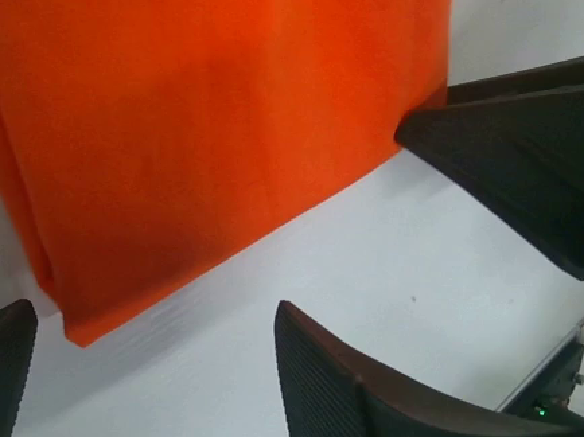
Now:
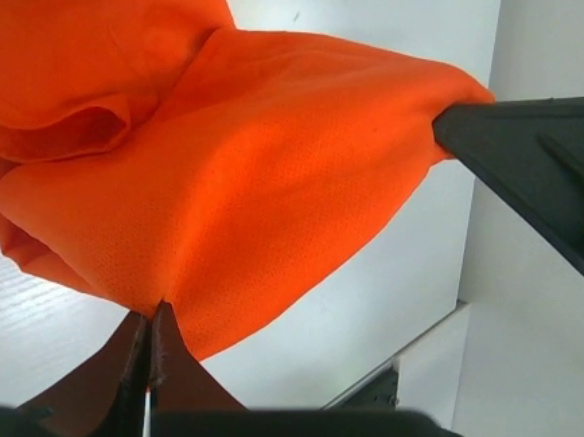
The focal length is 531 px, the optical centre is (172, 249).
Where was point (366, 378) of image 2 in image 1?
[549, 357]
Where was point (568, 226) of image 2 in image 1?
moved
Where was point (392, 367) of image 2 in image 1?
[575, 339]
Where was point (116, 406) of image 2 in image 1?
on the gripper
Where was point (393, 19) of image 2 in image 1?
out of view
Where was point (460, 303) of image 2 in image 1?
out of view
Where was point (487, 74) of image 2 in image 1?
out of view
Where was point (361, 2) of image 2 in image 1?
out of view
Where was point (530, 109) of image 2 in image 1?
moved
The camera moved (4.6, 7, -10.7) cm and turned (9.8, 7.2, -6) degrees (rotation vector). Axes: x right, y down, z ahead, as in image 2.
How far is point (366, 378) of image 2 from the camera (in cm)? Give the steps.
Same point in image 1: (549, 357)
Lens distortion: too large to triangulate
Depth: about 60.0 cm
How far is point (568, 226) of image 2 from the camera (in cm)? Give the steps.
Same point in image 1: it moved, so can't triangulate
Depth: about 19.6 cm
